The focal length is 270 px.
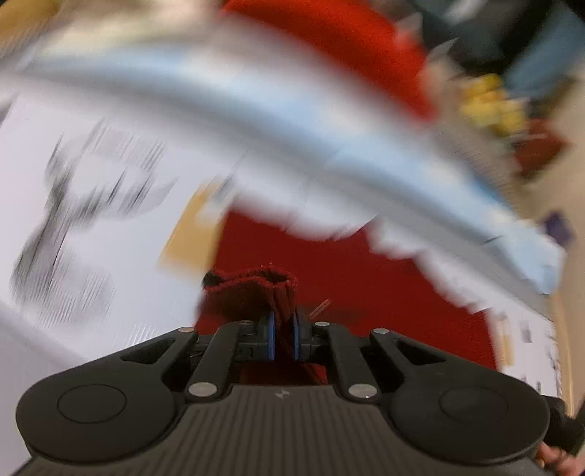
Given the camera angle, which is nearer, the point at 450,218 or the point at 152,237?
the point at 152,237

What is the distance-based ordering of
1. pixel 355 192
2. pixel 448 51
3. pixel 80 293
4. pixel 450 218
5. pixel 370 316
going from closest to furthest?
1. pixel 80 293
2. pixel 370 316
3. pixel 355 192
4. pixel 450 218
5. pixel 448 51

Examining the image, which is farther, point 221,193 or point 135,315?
point 221,193

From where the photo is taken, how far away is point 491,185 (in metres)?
0.898

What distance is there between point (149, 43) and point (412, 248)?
2.023 ft

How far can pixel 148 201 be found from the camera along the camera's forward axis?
0.265 metres

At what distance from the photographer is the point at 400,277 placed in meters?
0.342

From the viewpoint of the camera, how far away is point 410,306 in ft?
1.055

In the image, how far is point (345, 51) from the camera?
0.436m

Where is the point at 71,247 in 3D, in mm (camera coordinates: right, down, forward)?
(-204, 3, 203)

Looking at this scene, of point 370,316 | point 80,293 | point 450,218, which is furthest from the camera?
point 450,218

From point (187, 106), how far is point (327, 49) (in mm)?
300

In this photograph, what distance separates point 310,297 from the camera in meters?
0.275

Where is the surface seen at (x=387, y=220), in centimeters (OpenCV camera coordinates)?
(16.5, -3.9, 42.0)

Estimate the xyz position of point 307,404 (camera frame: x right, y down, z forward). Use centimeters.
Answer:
(0.5, 3.7, 5.5)

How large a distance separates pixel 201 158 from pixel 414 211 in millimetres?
387

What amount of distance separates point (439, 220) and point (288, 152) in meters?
0.344

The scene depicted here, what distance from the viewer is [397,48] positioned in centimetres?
42.8

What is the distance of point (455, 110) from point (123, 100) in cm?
117.4

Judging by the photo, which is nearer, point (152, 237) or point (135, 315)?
point (135, 315)

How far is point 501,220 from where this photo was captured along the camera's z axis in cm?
62.4

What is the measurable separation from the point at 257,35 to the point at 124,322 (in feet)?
1.733

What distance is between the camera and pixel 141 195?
0.265 metres
